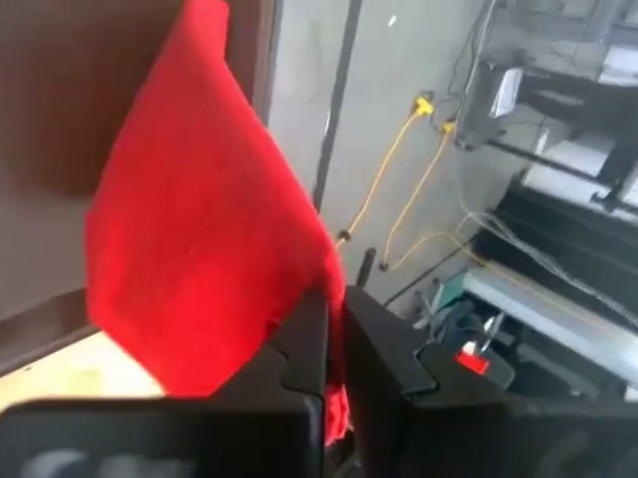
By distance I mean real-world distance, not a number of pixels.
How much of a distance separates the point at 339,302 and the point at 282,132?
4.734ft

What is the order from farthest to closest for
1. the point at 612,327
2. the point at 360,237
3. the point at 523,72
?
the point at 612,327 → the point at 523,72 → the point at 360,237

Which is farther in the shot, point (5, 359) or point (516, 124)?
point (516, 124)

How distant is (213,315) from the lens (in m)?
0.14

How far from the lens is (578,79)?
246.6cm

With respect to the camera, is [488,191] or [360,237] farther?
[488,191]

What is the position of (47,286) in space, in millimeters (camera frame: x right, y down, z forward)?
(-147, 26, 219)

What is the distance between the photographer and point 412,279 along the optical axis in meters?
3.25

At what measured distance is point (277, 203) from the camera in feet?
0.40

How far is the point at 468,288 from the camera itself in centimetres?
400.7

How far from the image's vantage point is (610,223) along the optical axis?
3415 millimetres

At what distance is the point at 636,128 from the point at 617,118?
0.12 metres

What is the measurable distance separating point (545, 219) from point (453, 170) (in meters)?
1.27

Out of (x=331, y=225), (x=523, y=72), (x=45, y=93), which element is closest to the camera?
(x=45, y=93)

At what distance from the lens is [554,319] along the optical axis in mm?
3719

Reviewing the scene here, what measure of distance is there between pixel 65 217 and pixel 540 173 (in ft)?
13.47

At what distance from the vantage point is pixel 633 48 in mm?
2483

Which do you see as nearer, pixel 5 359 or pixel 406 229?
pixel 5 359

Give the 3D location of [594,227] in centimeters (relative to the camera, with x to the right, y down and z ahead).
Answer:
(209.5, -8.6, 346.2)

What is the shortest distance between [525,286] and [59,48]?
4107 millimetres

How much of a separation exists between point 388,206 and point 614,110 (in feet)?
4.01

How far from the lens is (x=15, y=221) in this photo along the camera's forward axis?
7.63 inches

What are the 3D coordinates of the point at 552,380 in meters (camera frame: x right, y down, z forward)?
(1.905, 1.164, 3.698)
